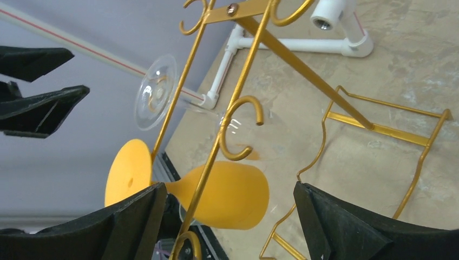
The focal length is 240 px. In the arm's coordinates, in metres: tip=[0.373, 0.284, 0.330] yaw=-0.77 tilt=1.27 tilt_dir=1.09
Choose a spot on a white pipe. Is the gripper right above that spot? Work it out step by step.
White pipe: at (83, 49)
Where the gripper would land: (367, 198)
Offset right in the picture ≈ -0.354 m
Offset up in the picture ≈ 0.275 m
Picture right, in the arm's axes = (cos(yaw), sin(yaw)) = (cos(-0.77), sin(-0.77)) = (0.718, -0.696)
Picture up, in the arm's axes = (-sin(yaw), cos(yaw)) = (0.696, 0.718)
Move = offset right × picture right + offset up × picture up = -0.354 × (0.718, -0.696) + 0.275 × (0.696, 0.718) = (-0.063, 0.444) m
Goal = tip + move = (0.373, 0.284) + (-0.063, 0.444) = (0.310, 0.728) m
Distance to move = √((-0.063)² + 0.444²) = 0.448 m
Lined up (within 0.02 m)? 0.448 ≥ 0.02, so no
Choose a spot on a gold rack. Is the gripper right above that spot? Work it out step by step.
Gold rack: at (240, 12)
Where the gripper would land: (367, 198)
Offset right in the picture ≈ 0.025 m, after correcting for the viewing angle (in raw pixels, the point is left of the landing spot)
Offset up in the picture ≈ 0.101 m
Picture right, in the arm's axes = (cos(yaw), sin(yaw)) = (cos(-0.77), sin(-0.77)) = (0.718, -0.696)
Picture up, in the arm's axes = (-sin(yaw), cos(yaw)) = (0.696, 0.718)
Move = offset right × picture right + offset up × picture up = 0.025 × (0.718, -0.696) + 0.101 × (0.696, 0.718) = (0.088, 0.055) m
Goal = tip + move = (0.373, 0.284) + (0.088, 0.055) = (0.461, 0.339) m
Distance to move = √(0.088² + 0.055²) = 0.104 m
Lined up (within 0.02 m)? 0.104 ≥ 0.02, so no
